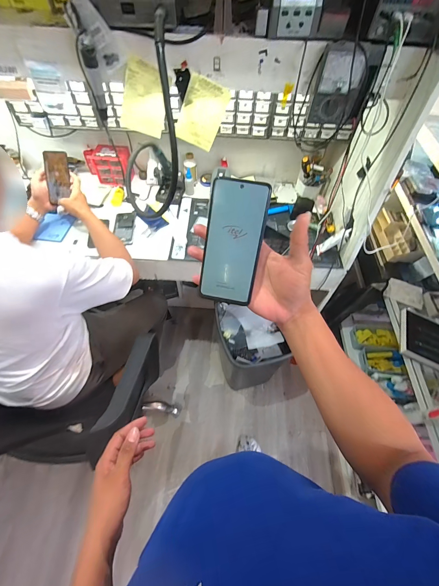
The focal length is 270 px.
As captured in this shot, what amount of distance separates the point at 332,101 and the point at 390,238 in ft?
2.652

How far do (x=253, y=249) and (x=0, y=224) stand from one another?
680 mm

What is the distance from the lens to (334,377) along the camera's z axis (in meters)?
0.359

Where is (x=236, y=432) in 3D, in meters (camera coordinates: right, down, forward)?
(0.085, 0.711, 1.357)

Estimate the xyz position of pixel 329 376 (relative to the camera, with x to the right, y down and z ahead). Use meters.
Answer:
(0.149, 0.113, 0.360)

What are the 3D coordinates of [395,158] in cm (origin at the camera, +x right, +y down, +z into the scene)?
(43.8, -33.5, 66.4)

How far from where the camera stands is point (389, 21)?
1.682 feet

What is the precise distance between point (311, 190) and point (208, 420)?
47.40 inches

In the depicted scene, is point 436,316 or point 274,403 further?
point 274,403

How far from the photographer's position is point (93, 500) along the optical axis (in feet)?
1.185

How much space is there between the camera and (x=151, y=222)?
1003 millimetres

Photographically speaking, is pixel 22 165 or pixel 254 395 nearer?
pixel 22 165

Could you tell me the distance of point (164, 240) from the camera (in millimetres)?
963

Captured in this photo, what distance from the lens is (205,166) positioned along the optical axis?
113.2 centimetres

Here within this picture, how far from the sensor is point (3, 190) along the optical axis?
67.2 cm

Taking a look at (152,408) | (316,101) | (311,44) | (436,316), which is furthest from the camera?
(152,408)

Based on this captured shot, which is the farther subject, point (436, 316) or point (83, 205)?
point (436, 316)

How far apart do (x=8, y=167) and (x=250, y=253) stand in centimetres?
72.9

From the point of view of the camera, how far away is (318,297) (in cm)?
104.4

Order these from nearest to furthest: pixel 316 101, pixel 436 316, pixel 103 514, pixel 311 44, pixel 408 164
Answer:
pixel 103 514 < pixel 311 44 < pixel 316 101 < pixel 436 316 < pixel 408 164

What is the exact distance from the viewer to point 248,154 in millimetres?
1136

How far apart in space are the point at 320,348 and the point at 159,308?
846 millimetres

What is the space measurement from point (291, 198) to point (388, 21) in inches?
24.06
